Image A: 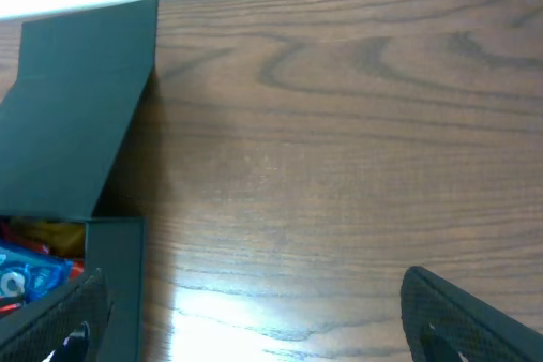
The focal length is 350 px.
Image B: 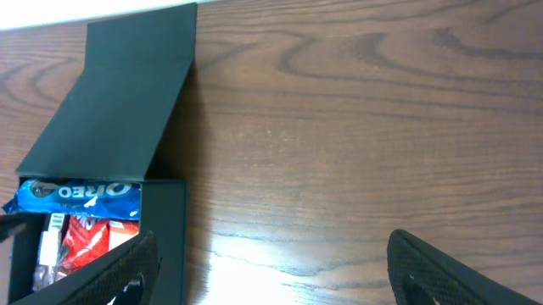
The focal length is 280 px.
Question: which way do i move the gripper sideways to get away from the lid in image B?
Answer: right

